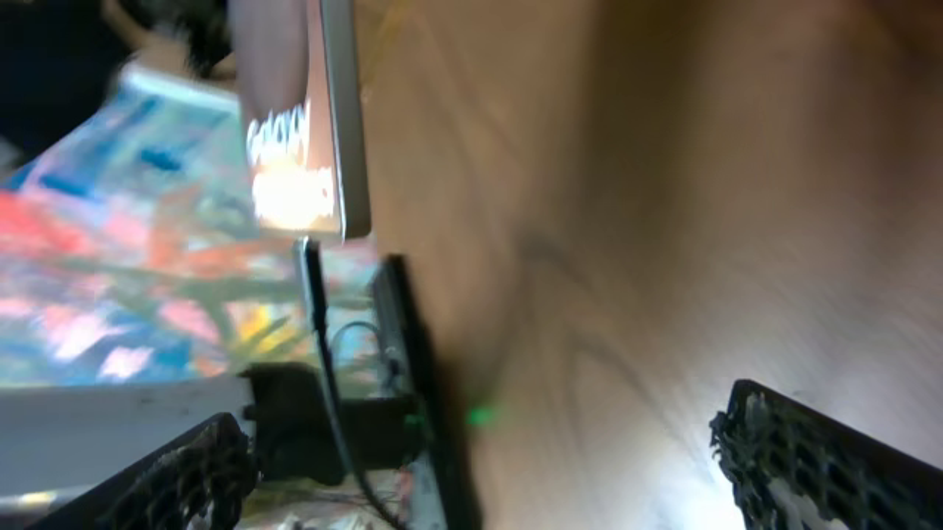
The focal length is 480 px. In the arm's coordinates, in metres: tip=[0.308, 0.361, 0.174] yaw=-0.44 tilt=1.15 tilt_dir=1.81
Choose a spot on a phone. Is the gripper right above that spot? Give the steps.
Phone: pixel (283, 145)
Going straight down, the gripper lands at: (834, 440)
Gap right in the image ≈ -0.045 m
Gap up in the image ≈ 0.081 m
Image right, in the arm's axes = (cos(yaw), sin(yaw)) = (cos(-0.44), sin(-0.44)) = (0.905, -0.426)
Image up, in the arm's axes = (-sin(yaw), cos(yaw)) = (0.426, 0.905)
Move = gap right × image right + gap up × image up = -0.045 × (0.905, -0.426) + 0.081 × (0.426, 0.905) = (-0.006, 0.092) m
New position = tip + move = (0.308, 0.361) + (-0.006, 0.092) = (0.302, 0.453) m
Distance to move = √((-0.006)² + 0.092²) = 0.092 m
Lined up (within 0.02 m)? 0.092 ≥ 0.02, so no
